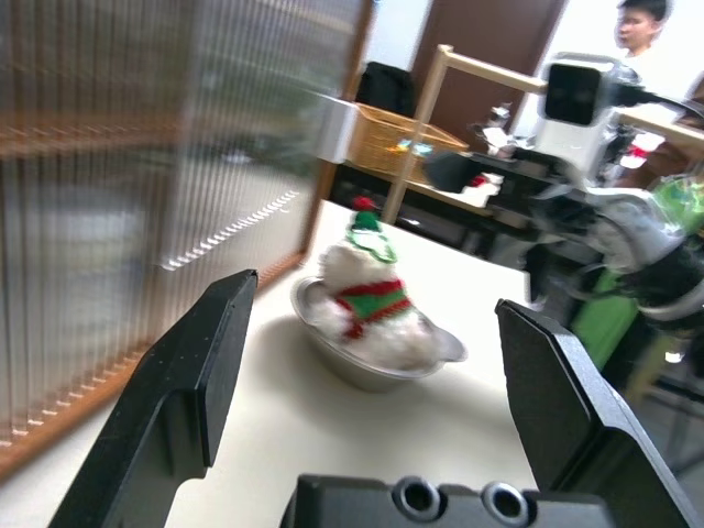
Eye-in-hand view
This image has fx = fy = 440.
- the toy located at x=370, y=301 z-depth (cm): 35
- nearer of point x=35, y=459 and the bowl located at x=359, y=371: point x=35, y=459
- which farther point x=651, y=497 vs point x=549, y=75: point x=549, y=75
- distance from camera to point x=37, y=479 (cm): 21
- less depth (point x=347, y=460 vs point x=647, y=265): point x=347, y=460
